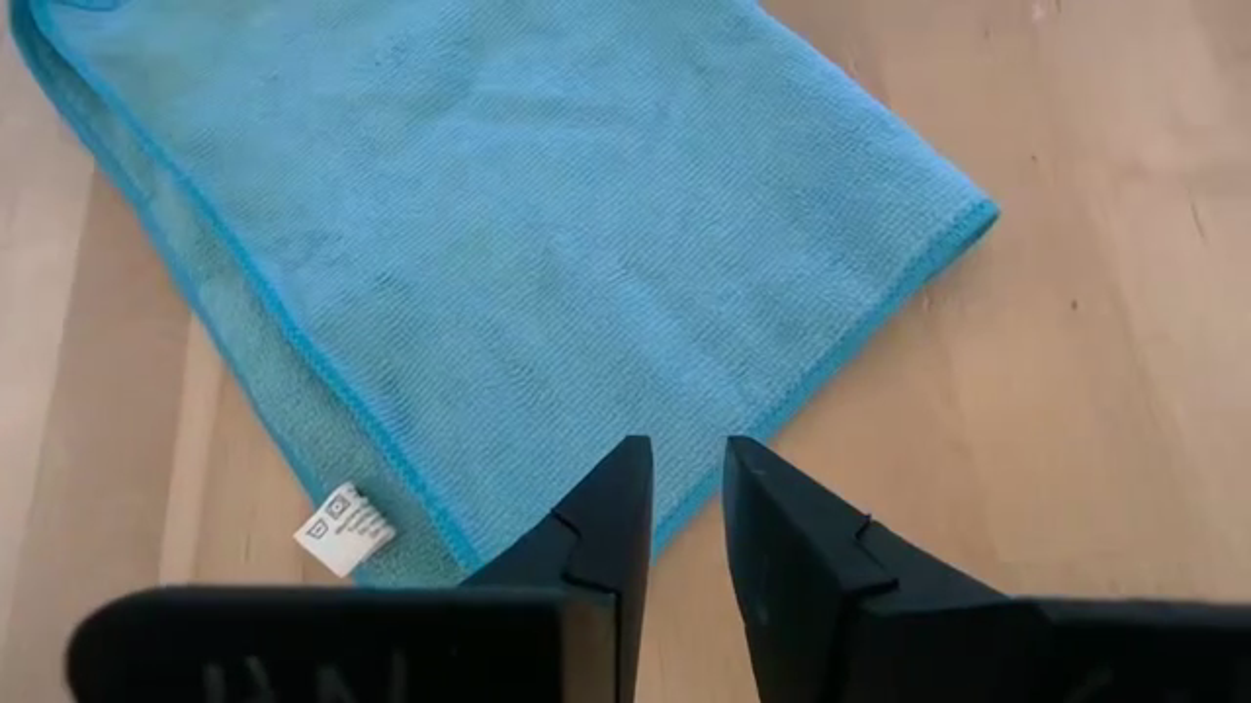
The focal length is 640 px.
Q: I want to know how far the small white care label is from the camera.
A: 18.1 centimeters
Q: Tell me if the small white care label would slide into a 1 centimeter opening without touching the sides.
A: no
